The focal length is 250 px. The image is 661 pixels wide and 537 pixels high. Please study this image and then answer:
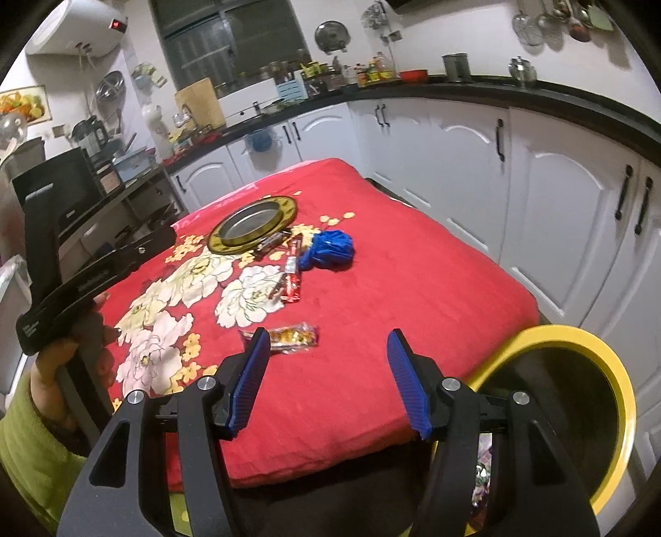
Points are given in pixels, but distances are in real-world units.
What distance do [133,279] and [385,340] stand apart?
0.59 m

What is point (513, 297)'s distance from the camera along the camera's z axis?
0.740 feet

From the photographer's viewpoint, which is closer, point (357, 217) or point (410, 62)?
point (357, 217)

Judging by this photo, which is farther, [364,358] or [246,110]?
[246,110]

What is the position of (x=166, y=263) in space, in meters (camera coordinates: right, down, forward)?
(-0.355, -0.017, 0.474)

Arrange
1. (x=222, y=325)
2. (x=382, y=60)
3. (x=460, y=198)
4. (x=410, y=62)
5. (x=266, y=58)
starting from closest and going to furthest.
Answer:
1. (x=222, y=325)
2. (x=460, y=198)
3. (x=410, y=62)
4. (x=382, y=60)
5. (x=266, y=58)

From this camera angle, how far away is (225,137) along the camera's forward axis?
1.33 m

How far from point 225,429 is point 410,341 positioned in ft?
0.63

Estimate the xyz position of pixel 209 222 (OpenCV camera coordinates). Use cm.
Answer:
(-29.5, -12.1, 57.0)

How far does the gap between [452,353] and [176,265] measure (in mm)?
500

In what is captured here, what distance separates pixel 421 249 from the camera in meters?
0.31

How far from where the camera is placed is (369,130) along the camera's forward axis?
1.34m

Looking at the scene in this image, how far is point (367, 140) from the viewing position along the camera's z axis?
1430 mm

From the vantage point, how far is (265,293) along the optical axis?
1.074 ft

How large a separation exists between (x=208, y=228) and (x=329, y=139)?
1.27 metres

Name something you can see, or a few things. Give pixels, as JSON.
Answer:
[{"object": "yellow-rimmed bin", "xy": [578, 413]}]

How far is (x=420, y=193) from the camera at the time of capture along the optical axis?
3.808ft

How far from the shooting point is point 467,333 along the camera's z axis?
21.0cm
